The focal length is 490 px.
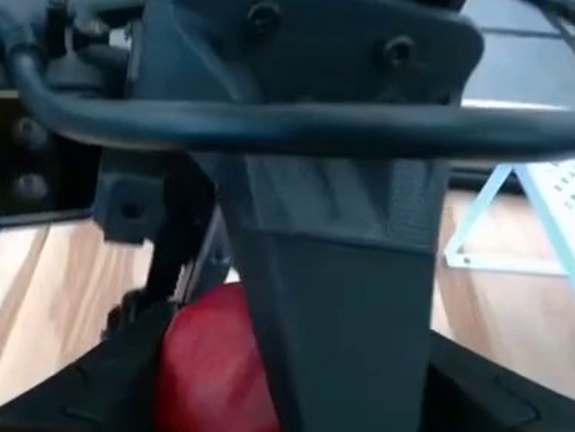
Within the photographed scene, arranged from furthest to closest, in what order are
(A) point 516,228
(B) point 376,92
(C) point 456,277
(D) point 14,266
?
(A) point 516,228, (C) point 456,277, (D) point 14,266, (B) point 376,92

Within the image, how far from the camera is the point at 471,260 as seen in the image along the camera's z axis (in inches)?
18.61

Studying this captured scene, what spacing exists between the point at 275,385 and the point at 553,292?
0.465 m

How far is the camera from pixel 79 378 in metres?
0.064

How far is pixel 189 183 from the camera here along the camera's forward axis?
12.3cm

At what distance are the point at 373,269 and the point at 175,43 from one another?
4.6 cm

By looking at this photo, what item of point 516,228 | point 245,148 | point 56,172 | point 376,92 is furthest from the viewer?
point 516,228

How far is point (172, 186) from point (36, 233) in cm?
35.3

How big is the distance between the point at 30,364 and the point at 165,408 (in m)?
0.320

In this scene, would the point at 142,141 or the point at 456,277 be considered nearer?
the point at 142,141

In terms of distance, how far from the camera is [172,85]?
80 mm

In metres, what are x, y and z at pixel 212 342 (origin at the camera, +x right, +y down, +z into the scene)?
(-0.012, 0.020, 0.075)

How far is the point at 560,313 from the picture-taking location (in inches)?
17.66

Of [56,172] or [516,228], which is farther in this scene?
[516,228]

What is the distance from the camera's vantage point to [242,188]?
71mm

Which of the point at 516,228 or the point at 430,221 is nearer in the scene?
the point at 430,221

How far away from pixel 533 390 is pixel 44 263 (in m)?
0.406

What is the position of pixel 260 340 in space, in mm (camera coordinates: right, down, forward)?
(-4, 17, 68)

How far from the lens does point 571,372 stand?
0.408 m

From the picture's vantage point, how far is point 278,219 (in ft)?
0.225

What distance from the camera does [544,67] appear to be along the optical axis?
2714 millimetres

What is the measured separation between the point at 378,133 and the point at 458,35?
0.034 metres

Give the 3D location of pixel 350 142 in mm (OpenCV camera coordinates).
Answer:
(8, -9, 65)
